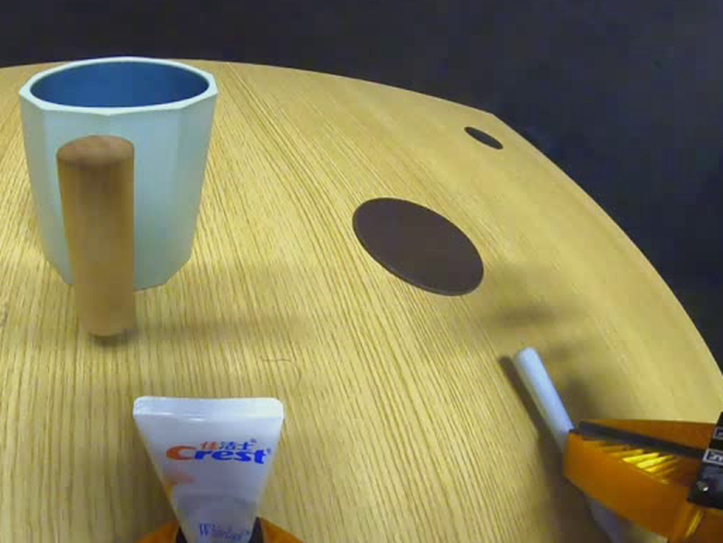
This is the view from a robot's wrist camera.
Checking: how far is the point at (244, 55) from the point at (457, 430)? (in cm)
Best guess: 54.9 cm.
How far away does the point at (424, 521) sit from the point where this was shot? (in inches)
Roughly 7.3 in from the viewpoint.
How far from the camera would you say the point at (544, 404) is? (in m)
The depth is 0.254 m.
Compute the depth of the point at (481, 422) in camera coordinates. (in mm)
Looks like 243 mm.
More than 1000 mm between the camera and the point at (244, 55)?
no
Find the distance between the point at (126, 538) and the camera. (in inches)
The depth is 5.0 in.
